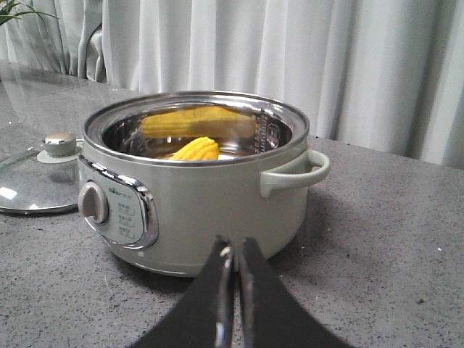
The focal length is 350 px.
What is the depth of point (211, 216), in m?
0.302
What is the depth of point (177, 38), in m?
0.892
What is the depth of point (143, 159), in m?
0.291
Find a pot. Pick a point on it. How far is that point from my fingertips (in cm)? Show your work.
Where the fingertips would meet: at (236, 262), depth: about 11.7 cm
Pot: at (210, 203), depth: about 29.7 cm
Forward = object depth - fingertip depth = 29.7 - 11.7 = 18.0 cm
Right of the fingertips: about -2.1 cm
Down from the fingertips: about -0.1 cm
Total distance = sqrt(forward^2 + right^2 + down^2) = sqrt(18.0^2 + (-2.1)^2 + (-0.1)^2) = 18.1 cm
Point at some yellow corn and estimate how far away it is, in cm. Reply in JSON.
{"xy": [196, 149], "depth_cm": 40.6}
